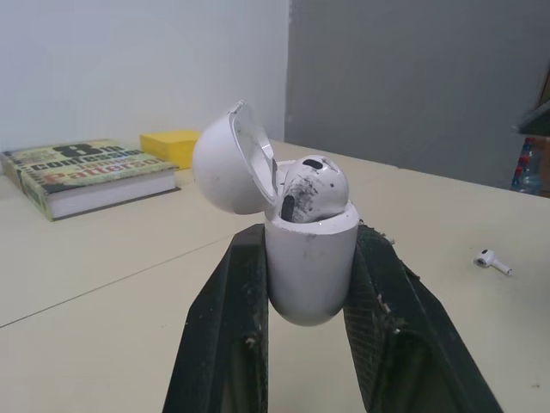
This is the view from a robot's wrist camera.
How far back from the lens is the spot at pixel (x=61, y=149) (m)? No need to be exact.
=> 0.55 m.
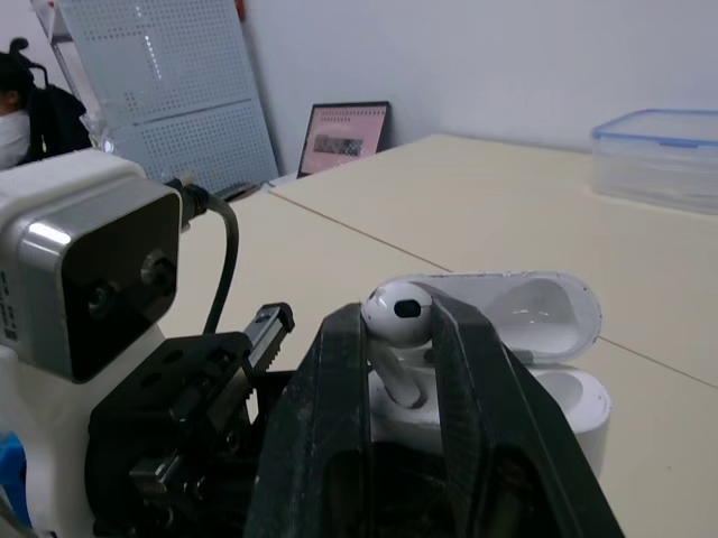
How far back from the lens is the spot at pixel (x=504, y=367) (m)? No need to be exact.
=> 0.07 m.
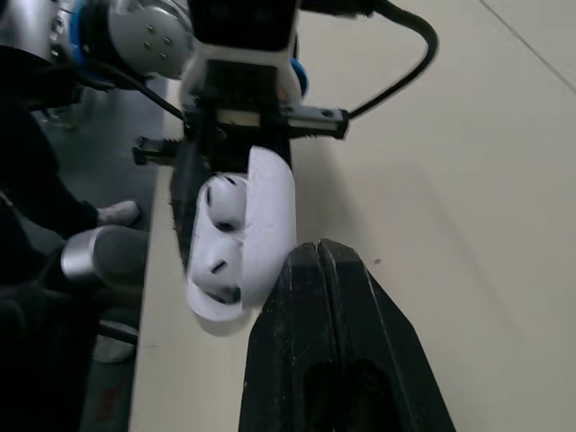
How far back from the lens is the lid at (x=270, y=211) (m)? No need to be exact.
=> 0.09 m.
